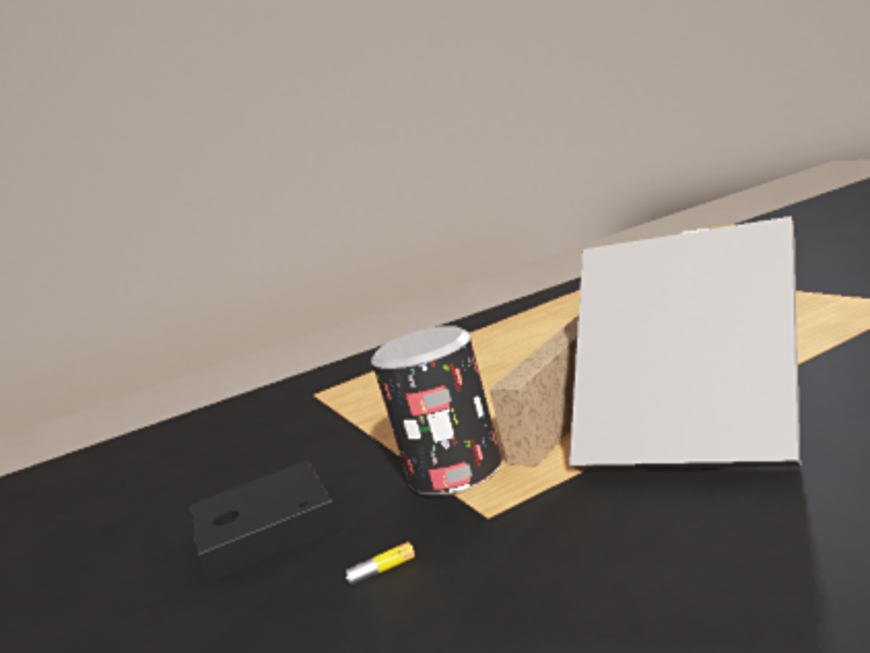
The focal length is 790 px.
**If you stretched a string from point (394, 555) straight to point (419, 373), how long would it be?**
12.4cm

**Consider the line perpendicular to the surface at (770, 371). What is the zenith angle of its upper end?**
47 deg

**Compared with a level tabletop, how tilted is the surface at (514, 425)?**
90 deg

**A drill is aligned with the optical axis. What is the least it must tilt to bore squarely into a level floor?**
76 deg

